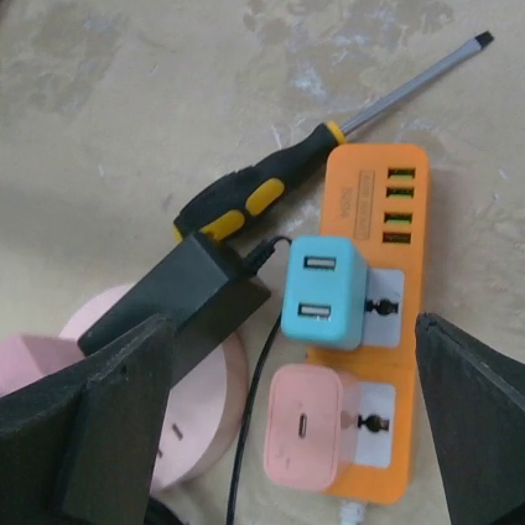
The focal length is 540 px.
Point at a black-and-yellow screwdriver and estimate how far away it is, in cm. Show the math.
Position in the image: (239, 197)
Edges: (182, 237), (488, 33)
Size in pixels = sqrt((488 - 182)^2 + (237 - 33)^2) = 368 px
Actual size: about 19.6 cm
Depth = focal length * actual size / size in pixels = 540 * 19.6 / 368 = 28.8 cm
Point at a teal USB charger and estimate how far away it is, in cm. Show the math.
Position in the image: (323, 307)
Edges: (320, 344), (330, 237)
Size in pixels = sqrt((330 - 320)^2 + (344 - 237)^2) = 107 px
Actual size: about 4.0 cm
Depth = focal length * actual size / size in pixels = 540 * 4.0 / 107 = 20.2 cm
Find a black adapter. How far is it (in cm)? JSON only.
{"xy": [198, 289], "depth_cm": 21.6}
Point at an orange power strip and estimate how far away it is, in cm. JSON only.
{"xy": [378, 172], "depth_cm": 25.3}
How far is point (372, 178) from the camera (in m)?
0.25
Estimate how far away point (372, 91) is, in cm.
30.1
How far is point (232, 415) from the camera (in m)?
0.25
